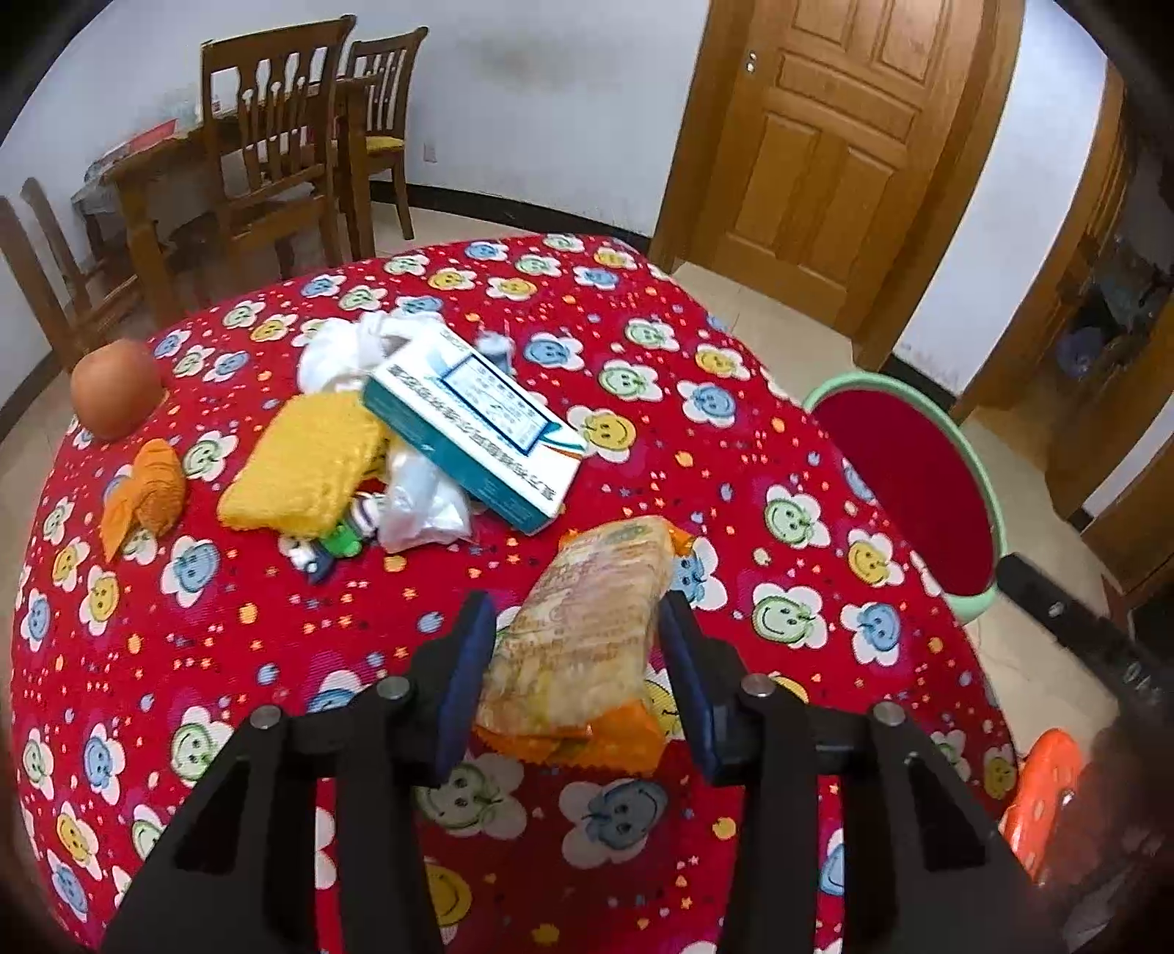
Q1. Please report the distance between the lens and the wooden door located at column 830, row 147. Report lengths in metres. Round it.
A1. Estimated at 1.07 m.

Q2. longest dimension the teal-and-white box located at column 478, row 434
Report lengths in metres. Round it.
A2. Around 0.09 m, longest side.

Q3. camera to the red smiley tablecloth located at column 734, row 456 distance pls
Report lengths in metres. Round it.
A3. About 0.23 m from the camera.

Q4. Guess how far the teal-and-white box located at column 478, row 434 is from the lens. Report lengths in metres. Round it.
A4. It's 0.17 m away.

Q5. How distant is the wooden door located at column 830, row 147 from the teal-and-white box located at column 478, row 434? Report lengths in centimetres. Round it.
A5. Approximately 174 cm.

